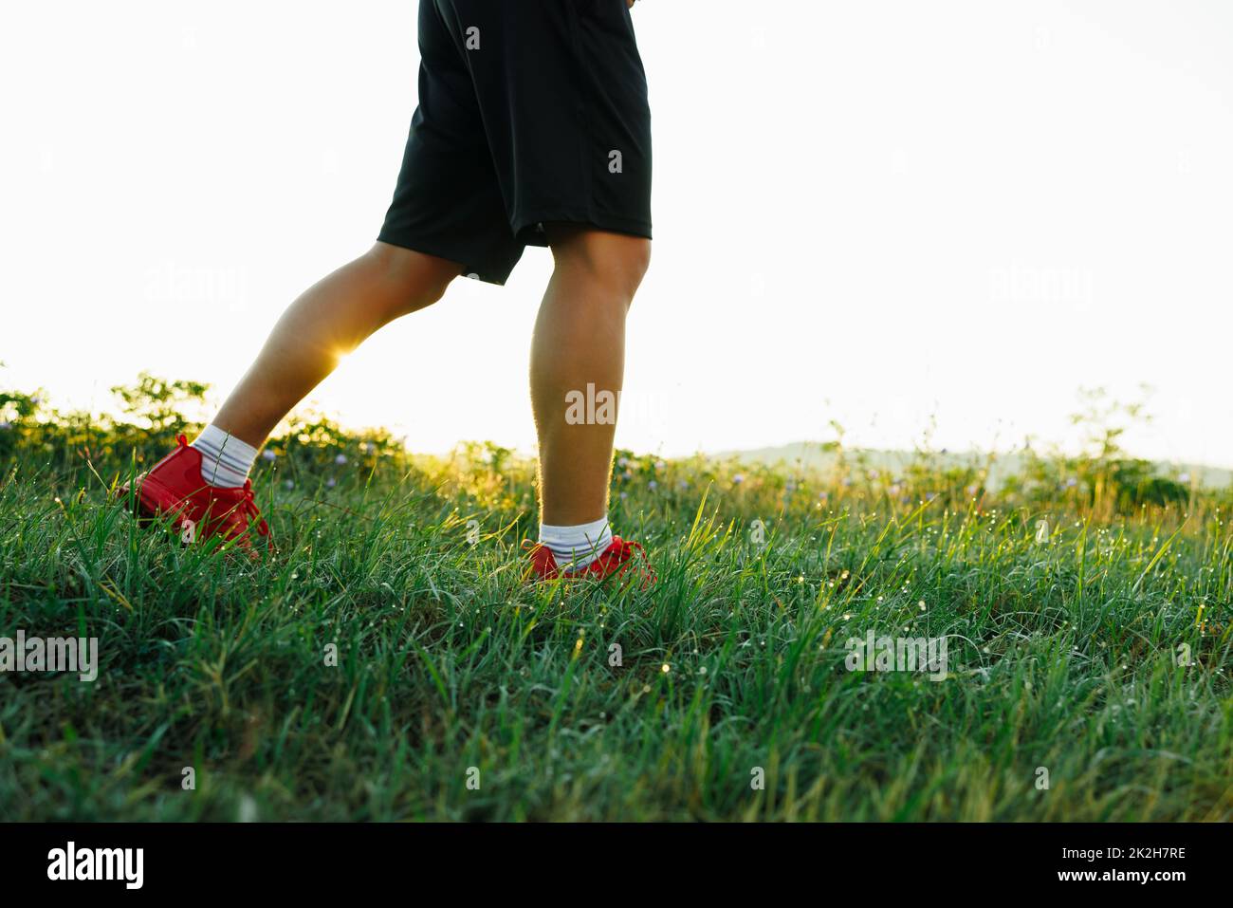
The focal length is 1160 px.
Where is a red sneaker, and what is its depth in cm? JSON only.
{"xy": [196, 500], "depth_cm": 178.4}
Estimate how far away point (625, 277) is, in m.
1.765
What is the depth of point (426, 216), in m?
1.875
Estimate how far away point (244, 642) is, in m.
1.380
